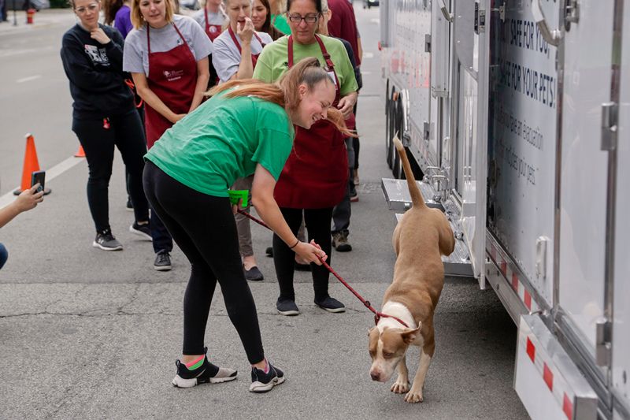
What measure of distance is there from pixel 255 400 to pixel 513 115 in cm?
182

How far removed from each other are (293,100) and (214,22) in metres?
4.29

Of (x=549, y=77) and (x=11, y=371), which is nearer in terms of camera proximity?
(x=549, y=77)

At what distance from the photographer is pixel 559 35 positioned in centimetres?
317

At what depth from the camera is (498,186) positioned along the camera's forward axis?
172 inches

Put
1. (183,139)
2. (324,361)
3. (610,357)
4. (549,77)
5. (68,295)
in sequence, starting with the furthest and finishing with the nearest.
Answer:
(68,295)
(324,361)
(183,139)
(549,77)
(610,357)

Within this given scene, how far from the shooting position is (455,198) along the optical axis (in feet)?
17.9

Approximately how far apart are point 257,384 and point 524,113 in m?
1.84

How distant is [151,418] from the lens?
4.25 m

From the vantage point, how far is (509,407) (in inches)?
168

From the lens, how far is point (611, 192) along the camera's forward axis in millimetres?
2705

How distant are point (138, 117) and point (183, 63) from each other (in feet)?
2.76

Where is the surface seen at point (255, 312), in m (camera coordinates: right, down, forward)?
(-0.29, 0.50, 4.43)

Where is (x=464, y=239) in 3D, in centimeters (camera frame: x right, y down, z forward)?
(84, 17, 516)

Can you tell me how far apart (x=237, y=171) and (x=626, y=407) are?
212 cm

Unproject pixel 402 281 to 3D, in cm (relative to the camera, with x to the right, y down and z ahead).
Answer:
(43, 36, 453)

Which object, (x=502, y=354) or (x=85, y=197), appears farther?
(x=85, y=197)

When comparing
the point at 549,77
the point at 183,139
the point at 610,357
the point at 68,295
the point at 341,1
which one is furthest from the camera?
the point at 341,1

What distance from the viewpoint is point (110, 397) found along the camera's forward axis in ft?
14.7

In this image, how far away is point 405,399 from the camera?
438cm

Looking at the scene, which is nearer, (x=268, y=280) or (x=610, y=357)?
(x=610, y=357)

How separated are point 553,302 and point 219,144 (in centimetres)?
161

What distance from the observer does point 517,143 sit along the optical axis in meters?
3.96
